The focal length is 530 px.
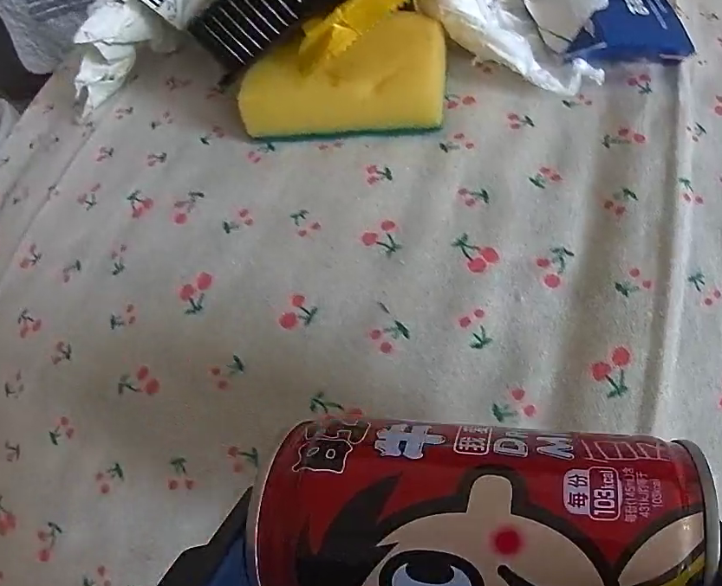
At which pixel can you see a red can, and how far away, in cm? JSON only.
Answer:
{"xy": [483, 555], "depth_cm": 7.8}

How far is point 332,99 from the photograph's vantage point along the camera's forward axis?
212 millimetres

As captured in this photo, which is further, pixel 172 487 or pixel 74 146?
pixel 74 146

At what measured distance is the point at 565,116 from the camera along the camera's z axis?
219 millimetres

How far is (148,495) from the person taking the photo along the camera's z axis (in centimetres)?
16.7

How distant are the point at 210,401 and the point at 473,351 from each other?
0.093m

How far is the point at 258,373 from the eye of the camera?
182 mm

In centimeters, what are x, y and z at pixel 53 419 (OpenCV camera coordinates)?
(-12.9, 4.6, 18.9)

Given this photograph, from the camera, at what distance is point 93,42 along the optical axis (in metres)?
0.237

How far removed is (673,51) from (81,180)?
0.300 m

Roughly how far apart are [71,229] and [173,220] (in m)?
0.063

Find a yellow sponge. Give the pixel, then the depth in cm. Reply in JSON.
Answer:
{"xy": [347, 78], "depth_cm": 20.8}

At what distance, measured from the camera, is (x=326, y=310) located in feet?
0.623

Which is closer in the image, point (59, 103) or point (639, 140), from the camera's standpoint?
point (639, 140)

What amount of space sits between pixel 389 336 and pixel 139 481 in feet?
0.341

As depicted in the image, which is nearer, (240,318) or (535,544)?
(535,544)

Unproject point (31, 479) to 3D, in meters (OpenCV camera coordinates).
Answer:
(-0.138, 0.068, 0.178)

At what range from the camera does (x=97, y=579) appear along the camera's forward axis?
0.155 metres

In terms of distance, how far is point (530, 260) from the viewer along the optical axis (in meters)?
0.185
